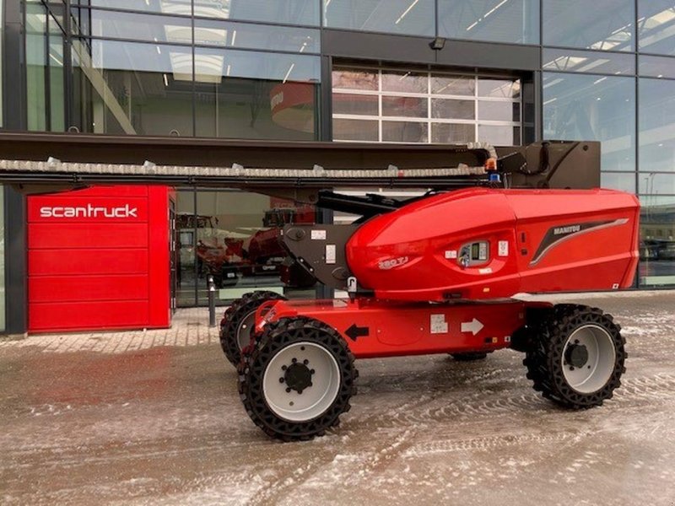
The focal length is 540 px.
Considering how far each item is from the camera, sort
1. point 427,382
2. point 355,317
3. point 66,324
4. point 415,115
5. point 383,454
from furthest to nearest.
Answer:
point 415,115 → point 66,324 → point 427,382 → point 355,317 → point 383,454

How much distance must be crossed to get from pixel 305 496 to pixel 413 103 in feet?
37.6

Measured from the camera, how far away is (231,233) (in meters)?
11.9

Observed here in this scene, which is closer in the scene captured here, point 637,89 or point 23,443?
point 23,443

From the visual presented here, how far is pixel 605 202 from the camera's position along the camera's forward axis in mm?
5090

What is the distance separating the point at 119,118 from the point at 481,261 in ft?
31.4

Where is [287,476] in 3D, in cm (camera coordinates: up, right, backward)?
(-154, -35, -375)

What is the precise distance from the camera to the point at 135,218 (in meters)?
9.18

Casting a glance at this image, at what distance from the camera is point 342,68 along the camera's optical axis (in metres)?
12.8

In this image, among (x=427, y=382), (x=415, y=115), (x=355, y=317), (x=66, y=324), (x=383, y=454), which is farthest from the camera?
(x=415, y=115)

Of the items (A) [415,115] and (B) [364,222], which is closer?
(B) [364,222]

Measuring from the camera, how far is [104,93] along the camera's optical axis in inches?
447

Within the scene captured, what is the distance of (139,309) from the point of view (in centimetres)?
927

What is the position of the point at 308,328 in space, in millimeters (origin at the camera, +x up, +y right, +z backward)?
(-613, -236, -4418)

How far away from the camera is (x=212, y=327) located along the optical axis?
9570 millimetres

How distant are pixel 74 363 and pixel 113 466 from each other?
3.64 meters

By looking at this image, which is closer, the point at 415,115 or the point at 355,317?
the point at 355,317

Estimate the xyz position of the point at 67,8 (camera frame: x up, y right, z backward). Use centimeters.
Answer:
(476, -525, -1061)

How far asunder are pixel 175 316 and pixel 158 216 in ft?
8.00

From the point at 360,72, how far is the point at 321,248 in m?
8.92

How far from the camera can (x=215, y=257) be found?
11.9 metres

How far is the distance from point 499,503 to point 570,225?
265 cm

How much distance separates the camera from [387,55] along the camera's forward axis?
12.6 metres
